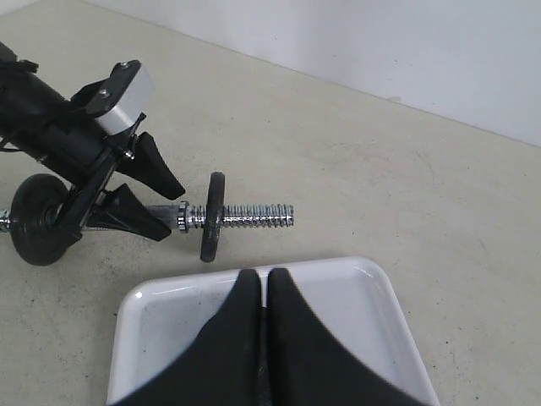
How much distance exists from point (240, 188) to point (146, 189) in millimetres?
116

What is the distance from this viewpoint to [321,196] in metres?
0.51

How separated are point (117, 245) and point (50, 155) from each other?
0.534 ft

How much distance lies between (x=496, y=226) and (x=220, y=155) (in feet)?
1.15

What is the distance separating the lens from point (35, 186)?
39.3 centimetres

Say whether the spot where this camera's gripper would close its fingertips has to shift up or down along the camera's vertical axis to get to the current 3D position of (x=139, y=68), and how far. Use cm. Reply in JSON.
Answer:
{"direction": "up", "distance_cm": 12.4}

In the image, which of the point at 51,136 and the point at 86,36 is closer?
the point at 51,136

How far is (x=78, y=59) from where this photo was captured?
748mm

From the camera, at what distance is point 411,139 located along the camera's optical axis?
59.6 centimetres

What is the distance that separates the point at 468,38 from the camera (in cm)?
53.2

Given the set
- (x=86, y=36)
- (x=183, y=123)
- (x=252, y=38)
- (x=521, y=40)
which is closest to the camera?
(x=521, y=40)

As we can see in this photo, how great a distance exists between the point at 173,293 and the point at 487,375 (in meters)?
0.29

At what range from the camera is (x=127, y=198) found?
1.158 ft

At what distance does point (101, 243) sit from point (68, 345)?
0.376ft

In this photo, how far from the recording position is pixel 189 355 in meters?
0.07

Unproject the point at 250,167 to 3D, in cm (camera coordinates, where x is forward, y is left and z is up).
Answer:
(54.9, 2.4, 2.1)

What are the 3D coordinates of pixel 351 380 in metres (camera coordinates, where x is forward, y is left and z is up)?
(0.065, -0.013, -0.030)

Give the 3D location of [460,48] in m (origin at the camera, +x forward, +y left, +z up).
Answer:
(0.547, -0.249, 0.176)

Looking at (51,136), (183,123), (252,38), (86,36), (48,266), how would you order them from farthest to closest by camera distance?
(86,36) > (252,38) > (183,123) > (48,266) > (51,136)

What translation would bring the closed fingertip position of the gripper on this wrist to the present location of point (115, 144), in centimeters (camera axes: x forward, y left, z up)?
(21.2, 12.1, 6.3)

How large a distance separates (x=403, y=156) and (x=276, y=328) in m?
0.52

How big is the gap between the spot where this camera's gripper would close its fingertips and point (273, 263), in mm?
326

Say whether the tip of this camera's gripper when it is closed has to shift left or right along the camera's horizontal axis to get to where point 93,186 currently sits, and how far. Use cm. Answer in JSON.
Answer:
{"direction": "left", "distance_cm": 13.5}

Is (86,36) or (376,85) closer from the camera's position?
(376,85)

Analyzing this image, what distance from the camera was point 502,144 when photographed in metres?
0.59

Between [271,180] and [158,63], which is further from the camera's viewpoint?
[158,63]

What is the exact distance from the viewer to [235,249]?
454 mm
